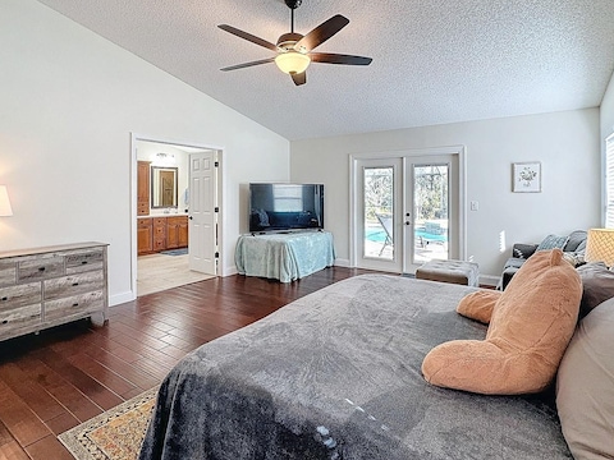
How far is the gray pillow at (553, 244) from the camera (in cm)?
419.9
